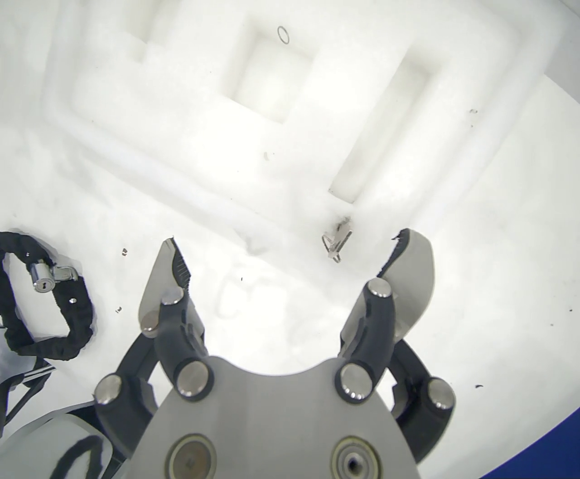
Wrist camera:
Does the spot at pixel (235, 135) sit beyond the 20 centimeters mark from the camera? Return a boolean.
False
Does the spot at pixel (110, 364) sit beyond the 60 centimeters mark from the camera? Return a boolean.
False
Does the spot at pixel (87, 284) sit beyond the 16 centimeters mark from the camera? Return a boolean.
True
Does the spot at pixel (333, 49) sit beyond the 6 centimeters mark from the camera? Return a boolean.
True
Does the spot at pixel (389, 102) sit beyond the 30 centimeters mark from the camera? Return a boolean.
False
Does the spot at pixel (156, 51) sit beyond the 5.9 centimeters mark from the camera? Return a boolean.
True
